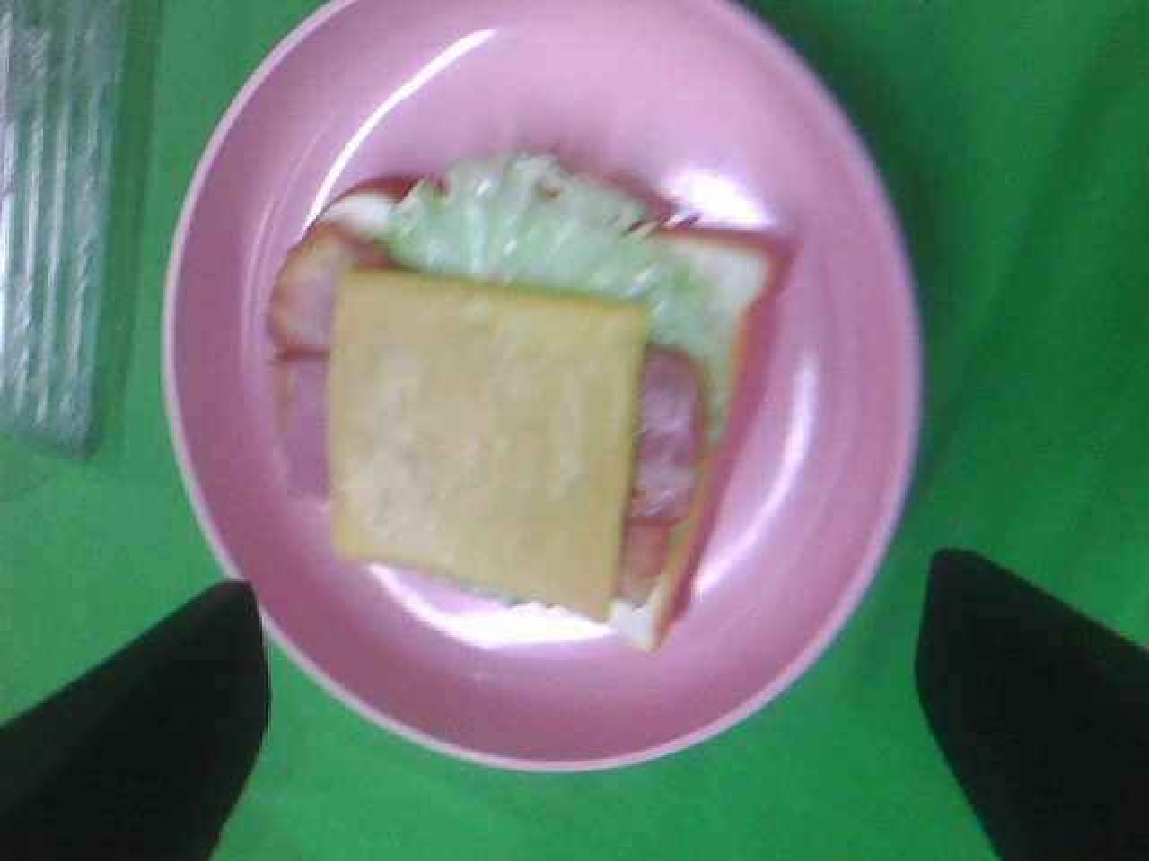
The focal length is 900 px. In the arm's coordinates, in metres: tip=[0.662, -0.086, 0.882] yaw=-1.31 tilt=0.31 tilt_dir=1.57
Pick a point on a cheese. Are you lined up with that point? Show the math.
Cheese: pixel (485, 404)
Spot straight below the gripper: (691, 416)
Offset right in the picture ~ -0.054 m
Offset up in the picture ~ -0.003 m
Picture right, in the arm's axes = (cos(yaw), sin(yaw)) = (cos(-1.31), sin(-1.31)) = (0.258, -0.966)
Picture up, in the arm's axes = (-sin(yaw), cos(yaw)) = (0.966, 0.258)
Move = offset right * picture right + offset up * picture up = -0.054 * (0.258, -0.966) + (-0.003) * (0.966, 0.258) = (-0.017, 0.051) m
New position = tip + move = (0.662, -0.086) + (-0.017, 0.051) = (0.645, -0.035) m
Distance to move = sqrt((-0.017)**2 + 0.051**2) = 0.054 m
Lined up (within 0.02 m)? 0.054 >= 0.02, so no
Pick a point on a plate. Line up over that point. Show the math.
Plate: pixel (679, 97)
Spot straight below the gripper: (691, 416)
Offset right in the picture ~ -0.013 m
Offset up in the picture ~ 0.073 m
Picture right, in the arm's axes = (cos(yaw), sin(yaw)) = (cos(-1.31), sin(-1.31)) = (0.258, -0.966)
Picture up, in the arm's axes = (-sin(yaw), cos(yaw)) = (0.966, 0.258)
Move = offset right * picture right + offset up * picture up = -0.013 * (0.258, -0.966) + 0.073 * (0.966, 0.258) = (0.067, 0.031) m
New position = tip + move = (0.662, -0.086) + (0.067, 0.031) = (0.729, -0.055) m
Distance to move = sqrt(0.067**2 + 0.031**2) = 0.074 m
Lined up already (within 0.02 m)? 0.074 >= 0.02, so no
